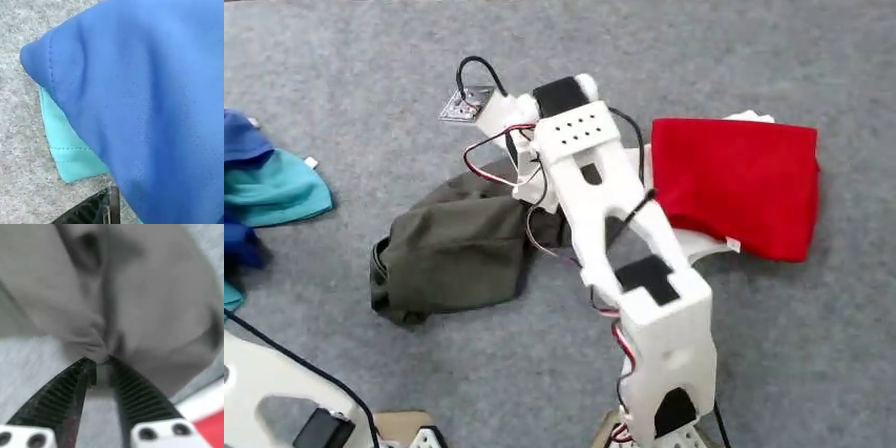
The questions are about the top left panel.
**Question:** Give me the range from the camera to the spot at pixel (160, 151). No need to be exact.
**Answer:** about 5 in

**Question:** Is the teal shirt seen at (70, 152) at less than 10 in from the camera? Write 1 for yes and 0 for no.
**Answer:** 1

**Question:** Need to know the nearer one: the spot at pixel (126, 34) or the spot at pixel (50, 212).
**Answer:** the spot at pixel (126, 34)

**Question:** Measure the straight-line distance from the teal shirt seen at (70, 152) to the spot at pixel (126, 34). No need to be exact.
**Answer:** about 3 in

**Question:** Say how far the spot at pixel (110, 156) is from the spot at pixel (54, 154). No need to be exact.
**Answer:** about 2 in

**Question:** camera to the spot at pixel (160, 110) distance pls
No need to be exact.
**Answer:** about 5 in

